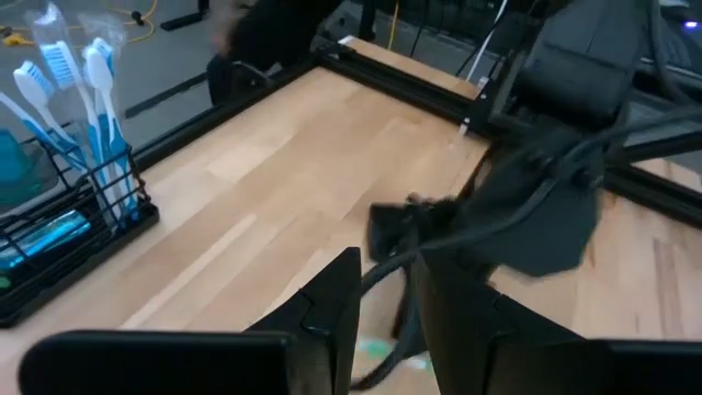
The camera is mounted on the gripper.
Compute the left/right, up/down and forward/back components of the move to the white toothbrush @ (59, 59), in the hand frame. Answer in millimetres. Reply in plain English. Relative to the gripper's fingertips, the white toothbrush @ (59, 59) is positioned 223 millimetres left, 65 millimetres up and 176 millimetres forward.
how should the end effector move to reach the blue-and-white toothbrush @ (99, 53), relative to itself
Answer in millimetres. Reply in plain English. Getting the fingertips onto the blue-and-white toothbrush @ (99, 53) requires moving 199 millimetres left, 69 millimetres up and 184 millimetres forward.
